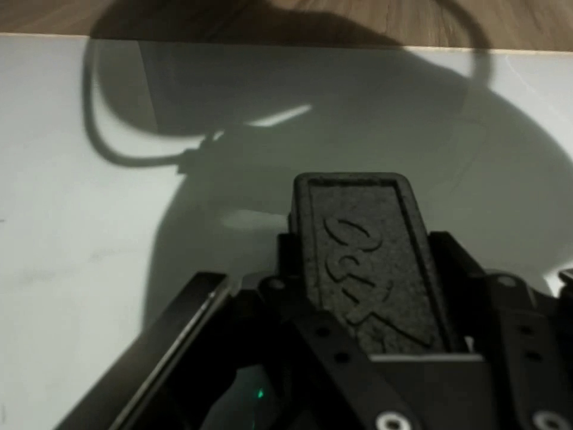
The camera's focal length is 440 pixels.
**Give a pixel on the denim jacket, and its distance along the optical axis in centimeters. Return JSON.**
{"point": null, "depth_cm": null}

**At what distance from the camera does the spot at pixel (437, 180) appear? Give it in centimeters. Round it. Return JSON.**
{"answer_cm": 25}

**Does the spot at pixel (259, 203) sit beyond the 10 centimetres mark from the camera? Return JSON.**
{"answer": true}

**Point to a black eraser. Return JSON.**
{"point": [370, 263]}

